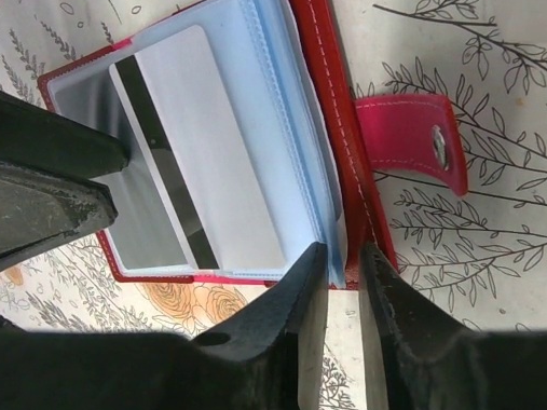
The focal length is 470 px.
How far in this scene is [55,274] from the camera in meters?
0.314

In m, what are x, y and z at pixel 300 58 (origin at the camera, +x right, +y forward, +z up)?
(0.008, 0.131, 0.041)

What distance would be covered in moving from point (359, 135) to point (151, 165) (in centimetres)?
9.1

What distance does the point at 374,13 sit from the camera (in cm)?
12.2

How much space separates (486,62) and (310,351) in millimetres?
83

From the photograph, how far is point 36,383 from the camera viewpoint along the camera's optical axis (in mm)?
35

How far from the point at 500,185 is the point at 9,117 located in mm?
171

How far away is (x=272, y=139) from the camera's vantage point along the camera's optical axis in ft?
0.477

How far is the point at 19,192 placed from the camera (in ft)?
0.511

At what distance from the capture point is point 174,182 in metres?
0.184

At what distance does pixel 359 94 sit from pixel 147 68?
0.259 feet

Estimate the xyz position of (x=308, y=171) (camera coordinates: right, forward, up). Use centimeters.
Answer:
(1.1, 14.2, 1.0)

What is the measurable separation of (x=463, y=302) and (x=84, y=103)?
16.7cm

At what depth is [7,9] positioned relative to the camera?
233 millimetres

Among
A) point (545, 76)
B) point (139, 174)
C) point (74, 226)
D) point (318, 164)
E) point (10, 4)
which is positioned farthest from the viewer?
point (10, 4)

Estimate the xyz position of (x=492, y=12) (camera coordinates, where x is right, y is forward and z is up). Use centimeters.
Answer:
(5.2, 10.3, 4.6)

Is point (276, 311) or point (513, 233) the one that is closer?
point (276, 311)

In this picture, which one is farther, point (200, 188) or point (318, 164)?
point (200, 188)

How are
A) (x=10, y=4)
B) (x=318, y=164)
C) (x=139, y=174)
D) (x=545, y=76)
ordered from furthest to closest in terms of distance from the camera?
1. (x=10, y=4)
2. (x=139, y=174)
3. (x=318, y=164)
4. (x=545, y=76)

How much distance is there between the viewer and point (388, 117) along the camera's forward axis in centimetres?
12.4

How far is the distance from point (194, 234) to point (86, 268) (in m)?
0.123

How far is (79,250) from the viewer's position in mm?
281

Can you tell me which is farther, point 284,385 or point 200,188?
point 200,188
